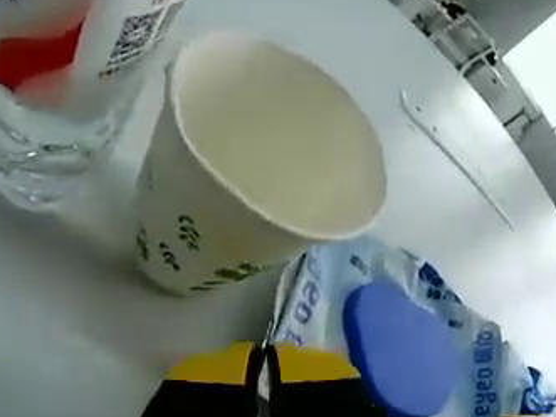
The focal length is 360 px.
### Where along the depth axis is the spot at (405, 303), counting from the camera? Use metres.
Approx. 0.199 metres

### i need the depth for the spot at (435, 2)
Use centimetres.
Approx. 260.5 centimetres

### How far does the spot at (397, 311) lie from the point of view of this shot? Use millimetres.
Approx. 191 millimetres

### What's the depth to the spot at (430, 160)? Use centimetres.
Approx. 36.0 centimetres

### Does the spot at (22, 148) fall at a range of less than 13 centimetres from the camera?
Yep

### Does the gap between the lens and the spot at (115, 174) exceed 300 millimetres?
Nope

